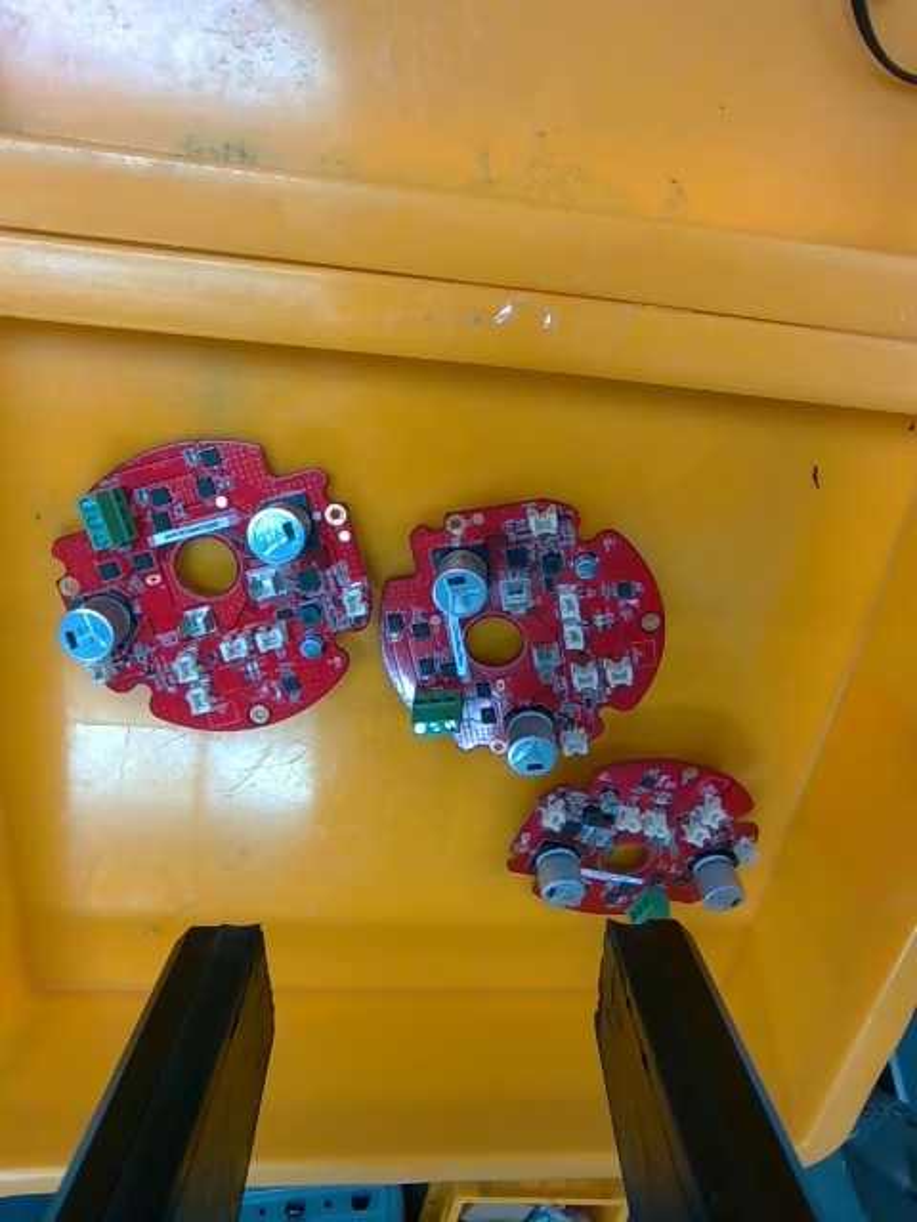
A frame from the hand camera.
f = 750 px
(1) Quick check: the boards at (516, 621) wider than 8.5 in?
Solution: no
